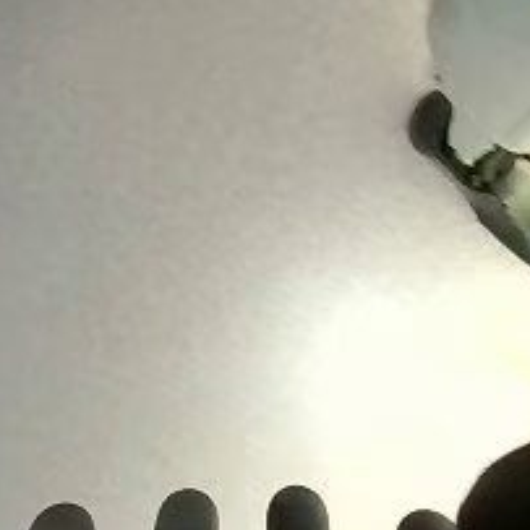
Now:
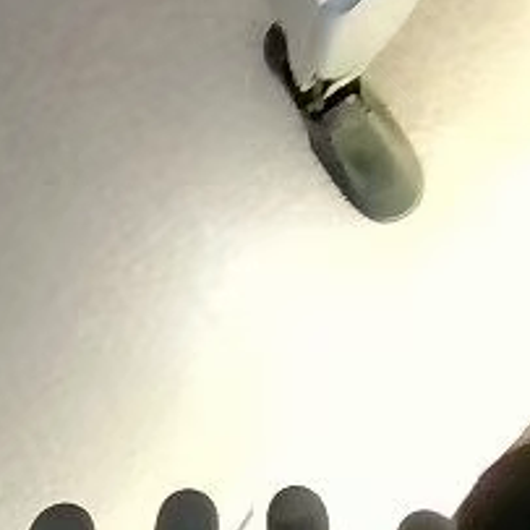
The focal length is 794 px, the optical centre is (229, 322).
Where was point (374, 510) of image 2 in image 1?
out of view
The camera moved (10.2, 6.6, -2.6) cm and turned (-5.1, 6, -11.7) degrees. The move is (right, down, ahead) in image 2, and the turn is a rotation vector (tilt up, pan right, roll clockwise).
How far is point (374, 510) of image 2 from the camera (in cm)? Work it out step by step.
Same point in image 1: out of view, so can't triangulate
Depth: about 59.0 cm
